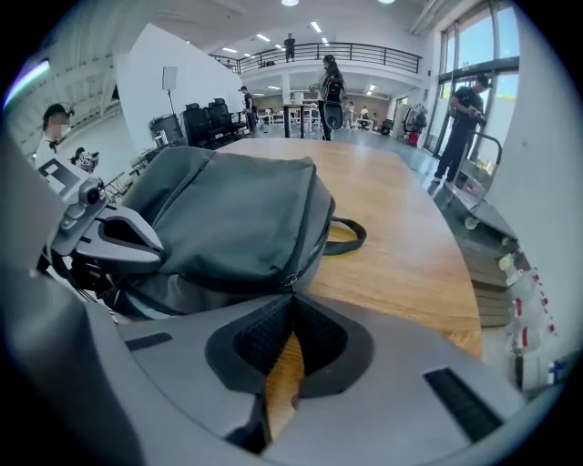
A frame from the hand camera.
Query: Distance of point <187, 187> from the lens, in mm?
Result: about 177 millimetres
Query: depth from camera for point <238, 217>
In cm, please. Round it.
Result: about 15 centimetres
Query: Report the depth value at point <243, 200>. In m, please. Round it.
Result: about 0.16 metres
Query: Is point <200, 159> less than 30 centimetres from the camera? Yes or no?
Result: yes
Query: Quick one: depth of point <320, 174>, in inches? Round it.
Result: about 15 inches
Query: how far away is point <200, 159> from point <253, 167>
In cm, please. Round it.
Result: about 10 centimetres
